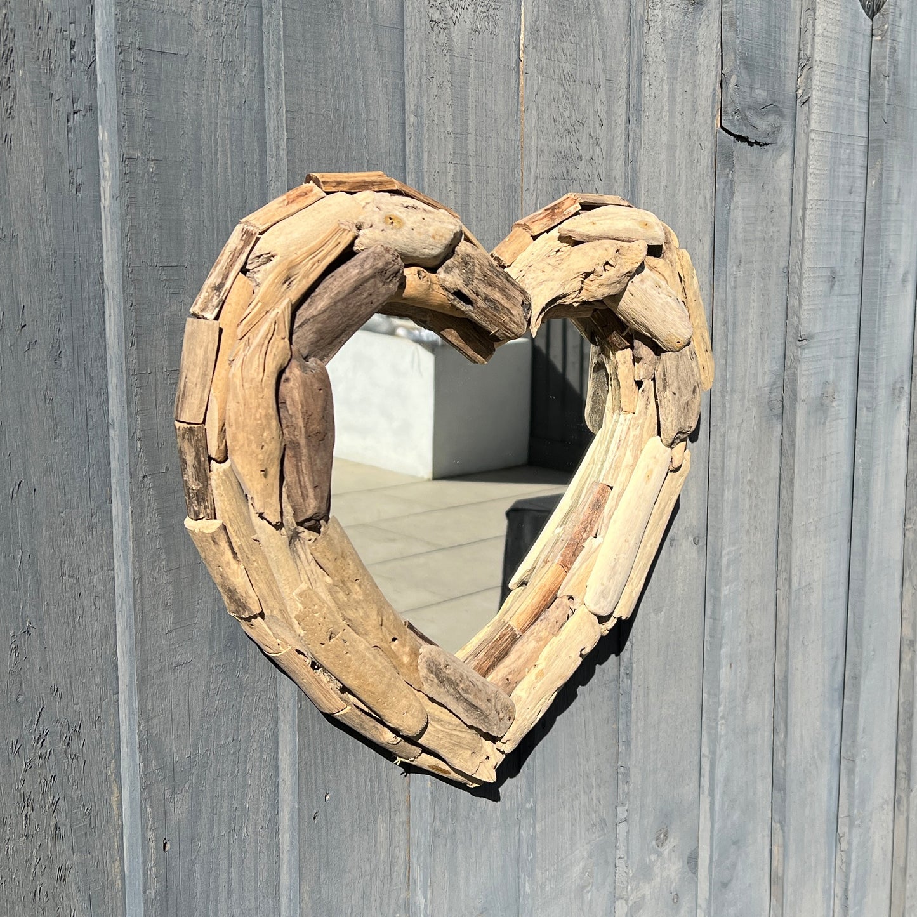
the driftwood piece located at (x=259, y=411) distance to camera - 117 centimetres
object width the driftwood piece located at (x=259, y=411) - 4 centimetres
